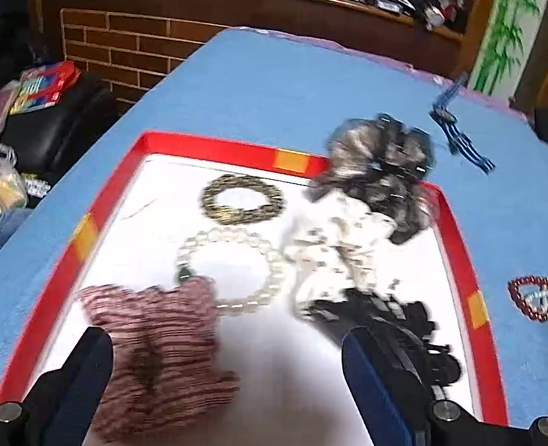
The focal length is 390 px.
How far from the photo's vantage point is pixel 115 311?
0.168 metres

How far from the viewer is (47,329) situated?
17.4 cm

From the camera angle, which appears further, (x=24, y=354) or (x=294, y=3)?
(x=294, y=3)

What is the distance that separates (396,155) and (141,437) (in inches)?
9.72

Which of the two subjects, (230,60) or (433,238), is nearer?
(433,238)

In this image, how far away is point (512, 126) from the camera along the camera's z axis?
0.611 metres

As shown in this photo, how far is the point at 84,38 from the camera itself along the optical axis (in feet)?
3.017

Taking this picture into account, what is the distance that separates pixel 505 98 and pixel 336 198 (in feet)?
3.389

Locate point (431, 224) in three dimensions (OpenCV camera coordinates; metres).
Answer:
(0.129, 0.001, 0.295)

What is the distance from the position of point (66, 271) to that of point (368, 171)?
21.7 cm

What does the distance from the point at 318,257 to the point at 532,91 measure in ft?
3.262

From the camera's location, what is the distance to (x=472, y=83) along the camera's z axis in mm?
950

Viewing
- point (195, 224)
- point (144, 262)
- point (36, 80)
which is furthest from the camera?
point (36, 80)

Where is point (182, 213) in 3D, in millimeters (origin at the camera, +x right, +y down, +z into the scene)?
(-65, -7, 272)

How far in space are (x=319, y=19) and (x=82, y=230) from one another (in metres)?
0.756

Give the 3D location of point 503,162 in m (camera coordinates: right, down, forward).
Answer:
(0.332, -0.087, 0.478)

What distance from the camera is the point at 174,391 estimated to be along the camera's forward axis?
15.5 cm

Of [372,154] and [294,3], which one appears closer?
[372,154]

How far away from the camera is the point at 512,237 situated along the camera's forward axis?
1.138 ft

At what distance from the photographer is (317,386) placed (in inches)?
7.66

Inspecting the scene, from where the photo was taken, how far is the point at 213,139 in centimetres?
30.9

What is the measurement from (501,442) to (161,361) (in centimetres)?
14.3

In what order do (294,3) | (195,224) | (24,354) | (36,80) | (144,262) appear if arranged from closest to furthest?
(24,354), (144,262), (195,224), (294,3), (36,80)
